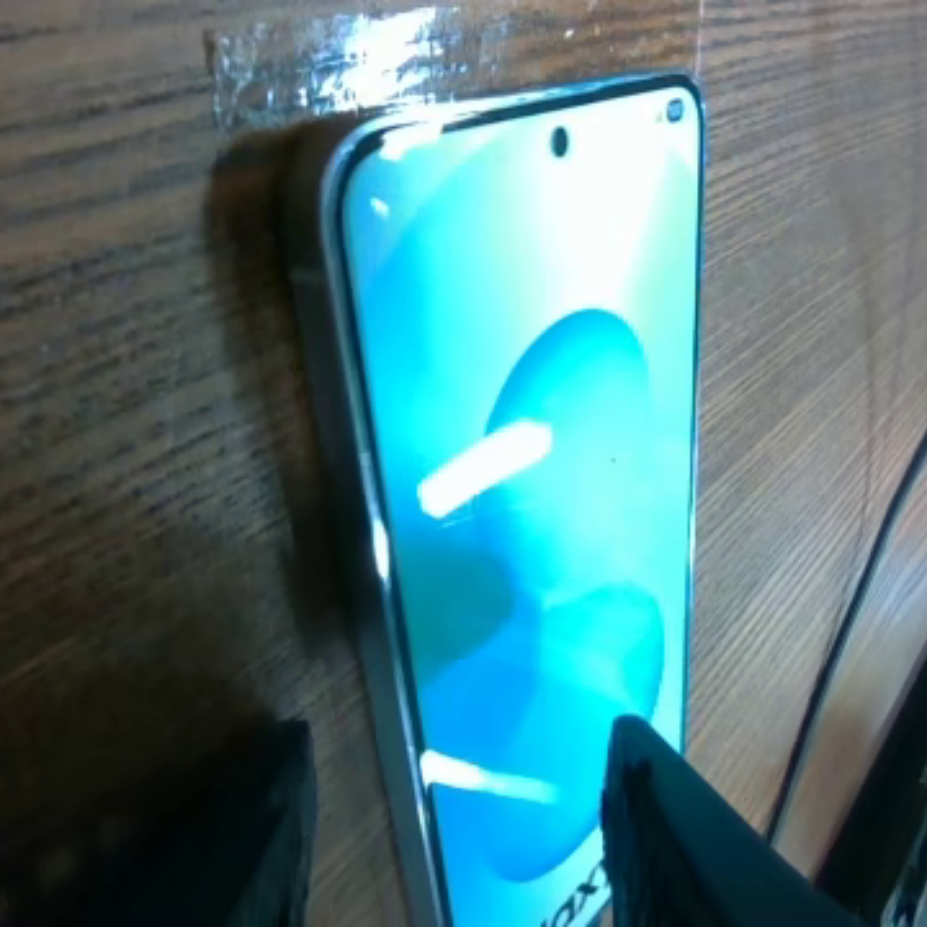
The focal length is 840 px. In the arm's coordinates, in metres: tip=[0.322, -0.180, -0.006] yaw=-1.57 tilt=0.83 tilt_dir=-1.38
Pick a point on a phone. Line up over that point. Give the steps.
Phone: pixel (495, 215)
Where the gripper would land: (404, 731)
Offset right in the picture: about 0.013 m
Offset up in the picture: about 0.059 m
Picture right, in the arm's axes = (cos(yaw), sin(yaw)) = (cos(-1.57), sin(-1.57)) = (0.001, -1.000)
Picture up, in the arm's axes = (-sin(yaw), cos(yaw)) = (1.000, 0.001)
Move = offset right * picture right + offset up * picture up = 0.013 * (0.001, -1.000) + 0.059 * (1.000, 0.001) = (0.059, -0.013) m
Target = tip + move = (0.322, -0.180) + (0.059, -0.013) = (0.381, -0.193) m
Length of the move = sqrt(0.059^2 + (-0.013)^2) = 0.060 m
Lined up before the move (within 0.02 m)? 0.060 >= 0.02, so no
